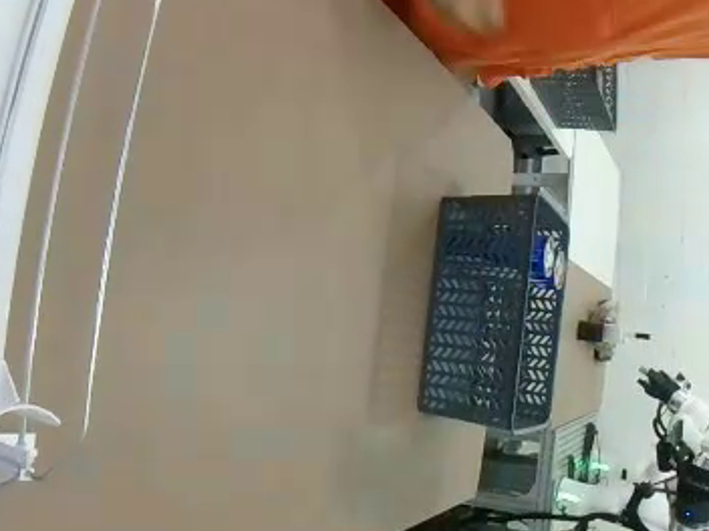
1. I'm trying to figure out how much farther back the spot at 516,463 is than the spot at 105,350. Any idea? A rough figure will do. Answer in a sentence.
The front-to-back separation from the spot at 105,350 back to the spot at 516,463 is 2.3m.
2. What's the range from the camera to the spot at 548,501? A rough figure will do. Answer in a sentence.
Measured from the camera, the spot at 548,501 is 2.5m away.
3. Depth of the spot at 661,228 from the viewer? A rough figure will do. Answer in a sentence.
The camera sees the spot at 661,228 at a depth of 4.4m.
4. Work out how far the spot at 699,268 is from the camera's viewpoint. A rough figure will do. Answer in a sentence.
The range from the camera to the spot at 699,268 is 4.3m.
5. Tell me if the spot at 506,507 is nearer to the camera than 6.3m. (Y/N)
Y
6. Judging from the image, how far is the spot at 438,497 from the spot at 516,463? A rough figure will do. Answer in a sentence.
The segment joining the spot at 438,497 and the spot at 516,463 has a length of 1.9m.
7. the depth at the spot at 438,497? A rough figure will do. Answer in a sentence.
Looking through the camera, the spot at 438,497 is about 1.0m away.
